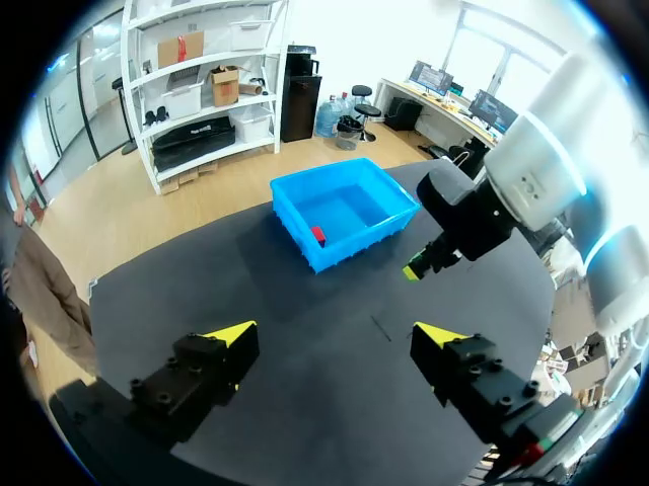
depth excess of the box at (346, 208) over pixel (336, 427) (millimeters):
223
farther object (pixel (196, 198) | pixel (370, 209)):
pixel (196, 198)
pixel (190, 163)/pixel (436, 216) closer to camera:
pixel (436, 216)
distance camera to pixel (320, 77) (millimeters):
1430
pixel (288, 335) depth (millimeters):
272
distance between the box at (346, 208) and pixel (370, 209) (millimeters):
54
